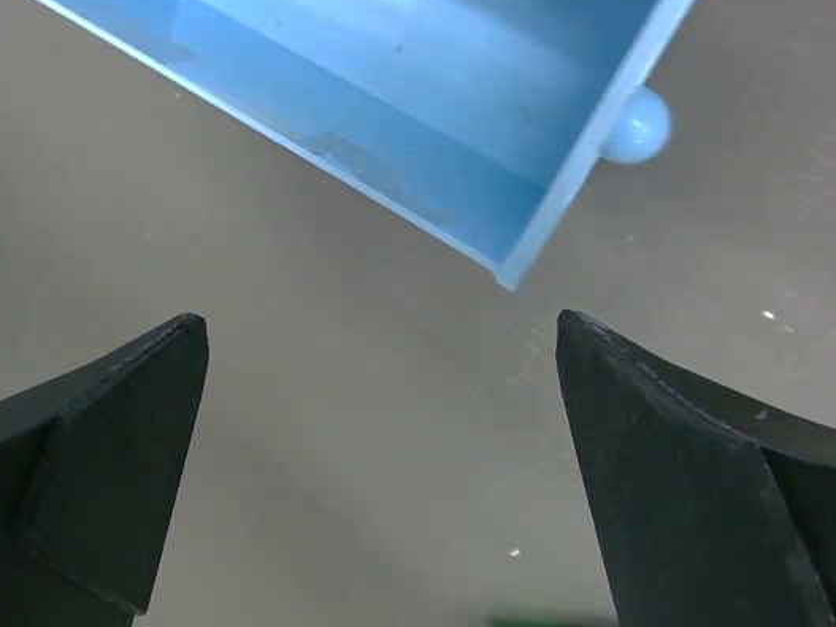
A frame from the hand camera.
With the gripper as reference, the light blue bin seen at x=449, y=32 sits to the right.
